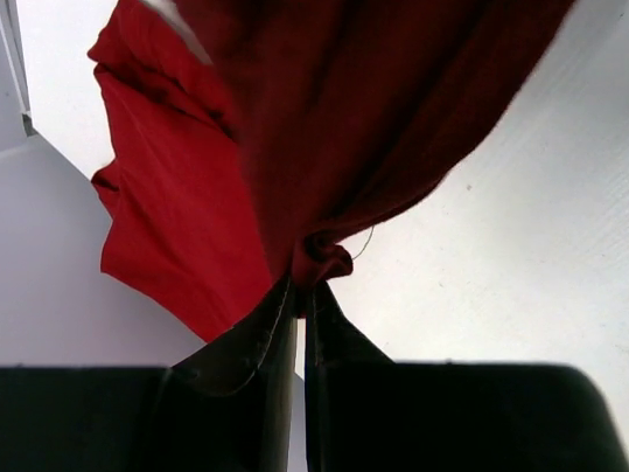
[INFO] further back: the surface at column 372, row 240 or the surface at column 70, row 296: the surface at column 70, row 296
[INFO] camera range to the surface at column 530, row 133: 21.7 cm
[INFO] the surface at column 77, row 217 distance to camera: 55.5 cm
